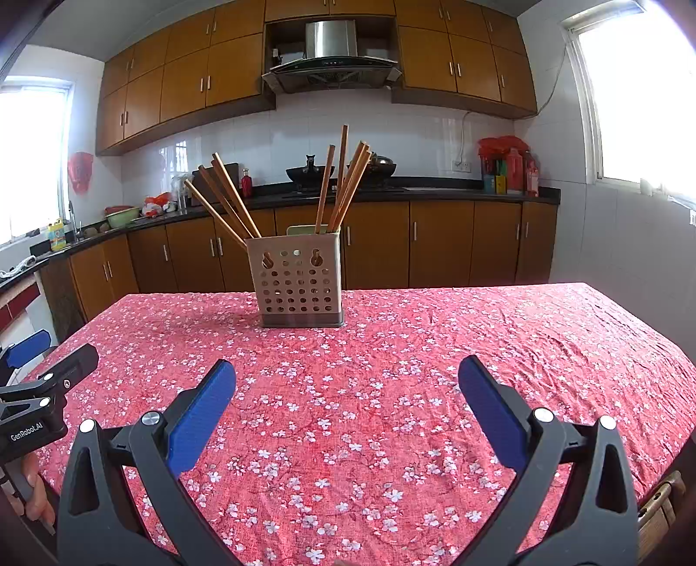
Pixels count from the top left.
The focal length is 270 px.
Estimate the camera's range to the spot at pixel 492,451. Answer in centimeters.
About 17.8 cm

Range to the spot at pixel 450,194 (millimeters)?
About 1437 mm

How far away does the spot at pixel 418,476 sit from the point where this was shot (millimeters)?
About 170 mm

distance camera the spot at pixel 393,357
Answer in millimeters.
About 330 mm

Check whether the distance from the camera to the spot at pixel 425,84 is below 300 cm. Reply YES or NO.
YES

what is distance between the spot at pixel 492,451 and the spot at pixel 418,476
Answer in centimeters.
About 7.2 cm

